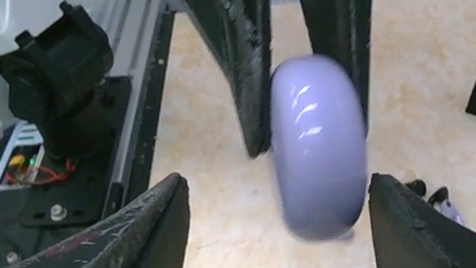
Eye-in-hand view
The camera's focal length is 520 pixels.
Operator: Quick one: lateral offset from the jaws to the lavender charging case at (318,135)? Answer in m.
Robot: 0.009 meters right
